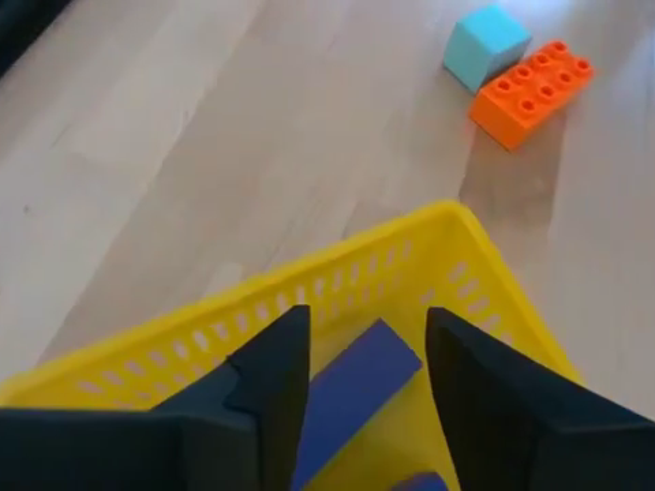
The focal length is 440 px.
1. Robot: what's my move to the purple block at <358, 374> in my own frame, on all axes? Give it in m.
left: 0.000 m, then down: 0.042 m, then forward: 0.039 m
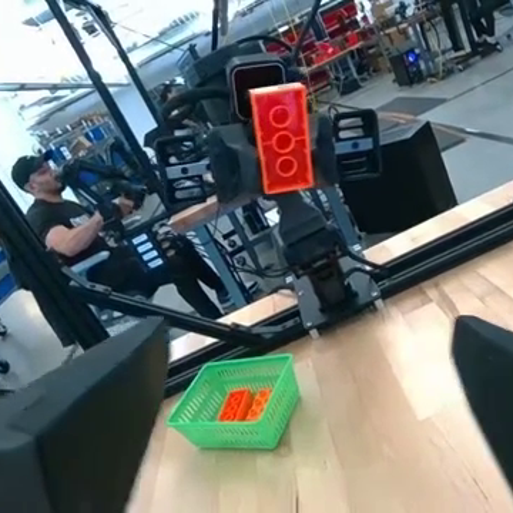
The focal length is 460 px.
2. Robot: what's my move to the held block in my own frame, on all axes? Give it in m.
left: 0.008 m, then up: 0.021 m, then forward: 0.212 m
